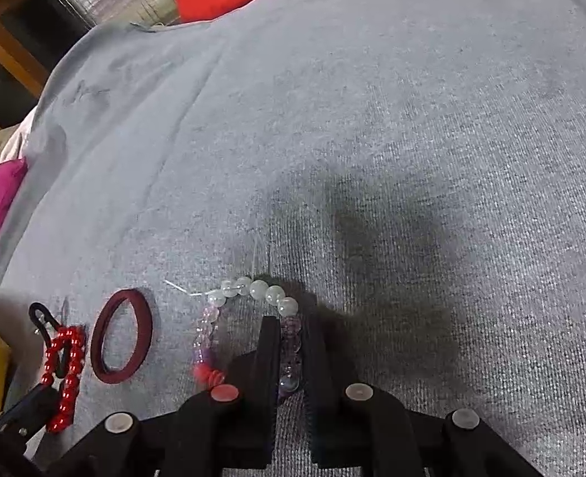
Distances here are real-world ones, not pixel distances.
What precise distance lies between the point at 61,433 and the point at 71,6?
1060 millimetres

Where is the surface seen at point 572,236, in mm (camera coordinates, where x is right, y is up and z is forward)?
(103, 1, 96)

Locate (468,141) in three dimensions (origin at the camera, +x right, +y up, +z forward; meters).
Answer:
(0.079, 0.043, 0.136)

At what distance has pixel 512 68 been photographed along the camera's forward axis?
0.141m

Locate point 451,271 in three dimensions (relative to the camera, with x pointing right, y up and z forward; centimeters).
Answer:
(5.7, -1.2, 11.5)

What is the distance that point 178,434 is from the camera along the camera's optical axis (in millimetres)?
65

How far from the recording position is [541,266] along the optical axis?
0.323 feet

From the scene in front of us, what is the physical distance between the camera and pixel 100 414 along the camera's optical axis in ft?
0.497

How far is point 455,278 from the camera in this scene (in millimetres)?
112

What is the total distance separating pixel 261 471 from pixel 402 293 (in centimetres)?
8.4

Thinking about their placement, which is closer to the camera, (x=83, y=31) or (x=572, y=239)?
(x=572, y=239)

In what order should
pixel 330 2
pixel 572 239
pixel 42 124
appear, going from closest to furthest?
pixel 572 239 → pixel 330 2 → pixel 42 124

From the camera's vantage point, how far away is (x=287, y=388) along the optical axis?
4.65 inches

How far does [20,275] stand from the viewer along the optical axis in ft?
1.053

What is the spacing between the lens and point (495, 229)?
11.3 centimetres

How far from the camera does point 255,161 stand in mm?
188

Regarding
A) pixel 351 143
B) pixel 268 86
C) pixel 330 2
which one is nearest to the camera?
pixel 351 143

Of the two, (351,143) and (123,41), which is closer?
(351,143)

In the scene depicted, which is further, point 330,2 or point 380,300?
point 330,2

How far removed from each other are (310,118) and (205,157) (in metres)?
0.075

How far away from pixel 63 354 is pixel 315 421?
0.664 ft

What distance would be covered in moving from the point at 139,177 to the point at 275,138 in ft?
0.419

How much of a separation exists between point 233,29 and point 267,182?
28.4 cm
